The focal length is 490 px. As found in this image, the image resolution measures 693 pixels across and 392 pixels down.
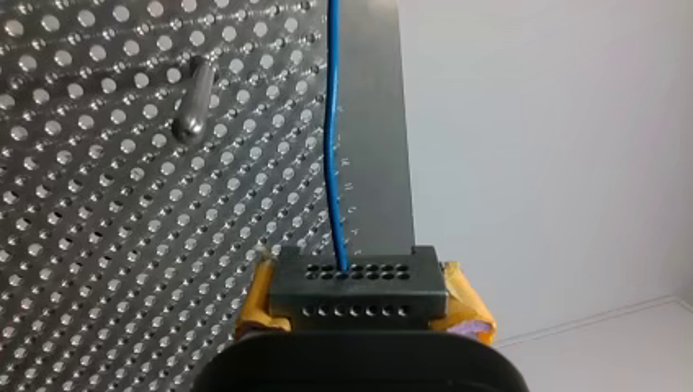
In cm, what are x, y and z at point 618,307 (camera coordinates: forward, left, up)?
(145.7, -79.5, -28.9)

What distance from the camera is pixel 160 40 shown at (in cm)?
30.7

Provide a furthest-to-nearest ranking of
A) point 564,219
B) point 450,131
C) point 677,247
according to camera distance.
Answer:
point 677,247 > point 564,219 > point 450,131

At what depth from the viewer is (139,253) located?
361mm

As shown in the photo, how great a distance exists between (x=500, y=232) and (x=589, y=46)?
0.474 meters

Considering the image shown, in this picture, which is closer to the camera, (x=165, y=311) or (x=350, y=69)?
(x=350, y=69)

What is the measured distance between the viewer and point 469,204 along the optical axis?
120.3 centimetres

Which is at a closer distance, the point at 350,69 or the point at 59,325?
the point at 350,69

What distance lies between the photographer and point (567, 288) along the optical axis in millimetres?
1384

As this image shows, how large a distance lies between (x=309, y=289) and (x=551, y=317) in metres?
1.456

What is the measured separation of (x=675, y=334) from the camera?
1349 millimetres

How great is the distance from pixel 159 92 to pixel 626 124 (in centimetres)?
120.8

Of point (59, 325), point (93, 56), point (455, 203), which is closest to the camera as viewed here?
point (93, 56)

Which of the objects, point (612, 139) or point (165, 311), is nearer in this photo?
point (165, 311)

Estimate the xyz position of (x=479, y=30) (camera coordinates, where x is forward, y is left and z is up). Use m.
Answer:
(1.023, -0.271, 0.372)

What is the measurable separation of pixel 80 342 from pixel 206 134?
0.193m

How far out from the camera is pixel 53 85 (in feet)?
0.998

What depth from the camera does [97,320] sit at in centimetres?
37.3

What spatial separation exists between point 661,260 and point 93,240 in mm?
1523

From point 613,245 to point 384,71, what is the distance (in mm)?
1247

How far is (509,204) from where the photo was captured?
1229 millimetres

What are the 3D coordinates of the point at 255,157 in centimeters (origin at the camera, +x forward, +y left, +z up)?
(35.1, 6.6, 3.7)

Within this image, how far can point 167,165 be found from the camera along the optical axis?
0.340 meters
